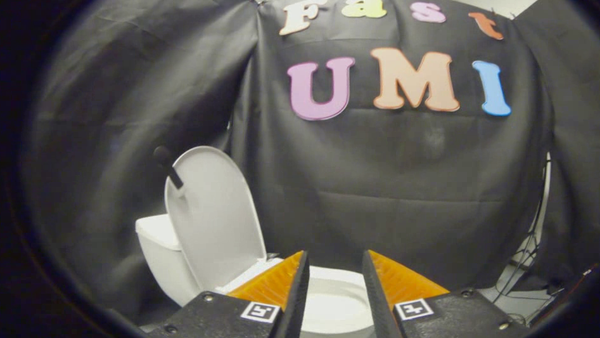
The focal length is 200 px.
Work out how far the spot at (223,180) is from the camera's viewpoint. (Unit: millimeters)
611 millimeters

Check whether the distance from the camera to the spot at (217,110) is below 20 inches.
No

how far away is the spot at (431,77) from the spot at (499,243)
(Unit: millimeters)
806 millimeters

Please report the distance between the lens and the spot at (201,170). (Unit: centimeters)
52 centimeters

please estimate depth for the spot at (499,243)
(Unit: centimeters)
43 centimeters

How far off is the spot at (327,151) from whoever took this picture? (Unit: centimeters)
72 centimeters

